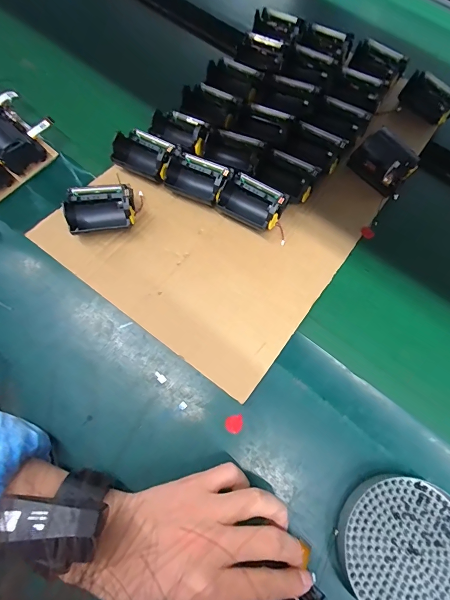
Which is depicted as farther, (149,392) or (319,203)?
(319,203)

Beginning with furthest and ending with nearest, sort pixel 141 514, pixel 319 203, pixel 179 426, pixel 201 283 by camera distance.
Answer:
pixel 319 203, pixel 201 283, pixel 179 426, pixel 141 514

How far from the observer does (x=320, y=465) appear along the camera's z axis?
32.7 centimetres

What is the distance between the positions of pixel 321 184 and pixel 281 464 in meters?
0.325

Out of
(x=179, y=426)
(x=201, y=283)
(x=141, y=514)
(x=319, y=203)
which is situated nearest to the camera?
(x=141, y=514)

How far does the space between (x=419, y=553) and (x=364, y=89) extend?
1.722 ft

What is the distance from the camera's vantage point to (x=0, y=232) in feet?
1.333

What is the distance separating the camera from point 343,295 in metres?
0.391

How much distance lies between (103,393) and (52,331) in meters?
0.090

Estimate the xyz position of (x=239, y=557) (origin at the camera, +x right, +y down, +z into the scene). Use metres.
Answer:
(0.011, 0.183, 0.246)

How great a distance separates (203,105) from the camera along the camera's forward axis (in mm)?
456

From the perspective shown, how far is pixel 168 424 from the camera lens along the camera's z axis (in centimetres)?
33.7

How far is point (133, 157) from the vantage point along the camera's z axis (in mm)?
426

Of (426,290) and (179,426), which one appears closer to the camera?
(179,426)

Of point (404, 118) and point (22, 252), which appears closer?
point (22, 252)

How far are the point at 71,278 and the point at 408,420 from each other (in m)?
0.380

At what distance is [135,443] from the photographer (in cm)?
33.2

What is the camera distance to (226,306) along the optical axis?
1.224 feet

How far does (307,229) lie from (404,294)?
135mm

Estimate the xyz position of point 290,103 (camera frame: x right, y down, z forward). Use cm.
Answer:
(8.7, -26.0, 44.9)

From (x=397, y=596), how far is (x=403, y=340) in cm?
22.7

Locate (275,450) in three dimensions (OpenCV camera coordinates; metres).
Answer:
(0.048, 0.143, 0.328)

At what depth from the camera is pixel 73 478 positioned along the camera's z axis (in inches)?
10.85
